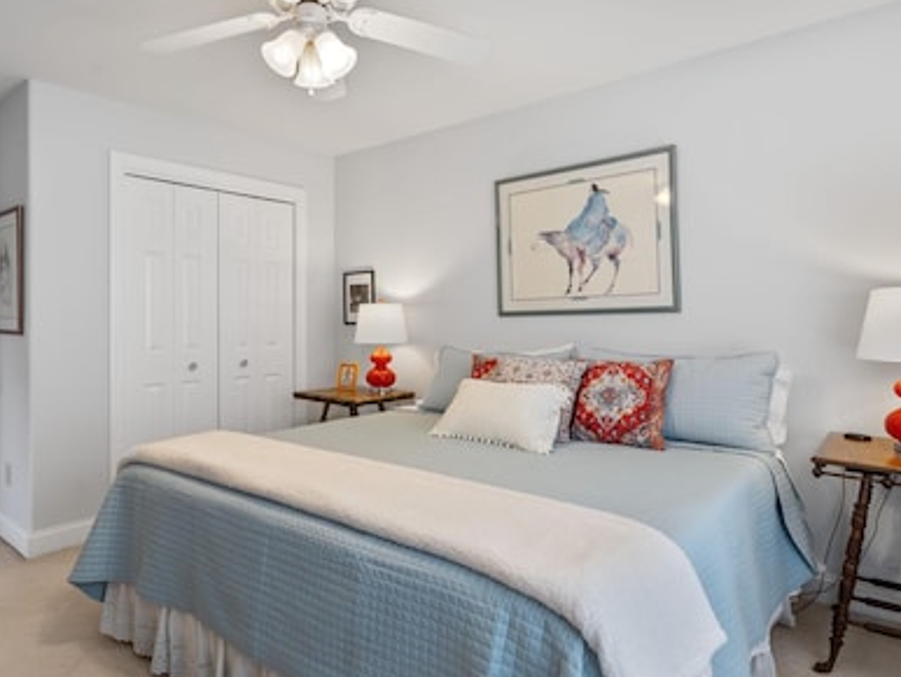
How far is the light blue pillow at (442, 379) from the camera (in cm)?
335.2
